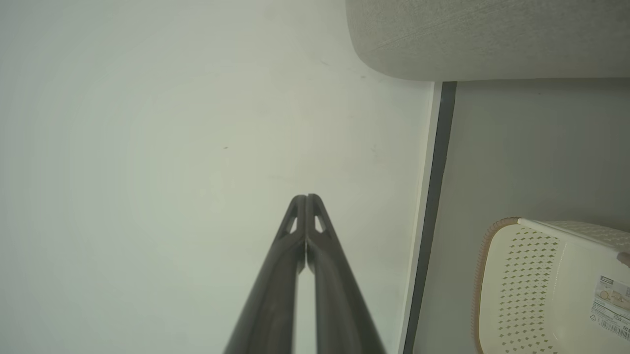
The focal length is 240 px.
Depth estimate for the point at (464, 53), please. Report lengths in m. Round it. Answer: 0.23
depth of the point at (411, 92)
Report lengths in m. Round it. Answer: 0.61
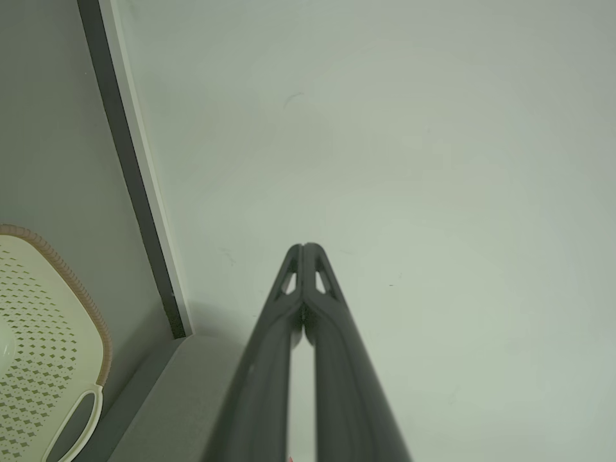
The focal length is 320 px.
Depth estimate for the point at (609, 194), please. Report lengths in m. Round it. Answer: 0.36
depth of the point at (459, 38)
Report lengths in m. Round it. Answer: 0.32
